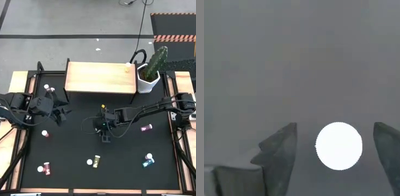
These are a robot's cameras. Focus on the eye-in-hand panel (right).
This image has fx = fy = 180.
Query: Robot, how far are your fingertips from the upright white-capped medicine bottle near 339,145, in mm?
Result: The straight-line distance between the gripper tips and the upright white-capped medicine bottle near 339,145 is 17 millimetres.
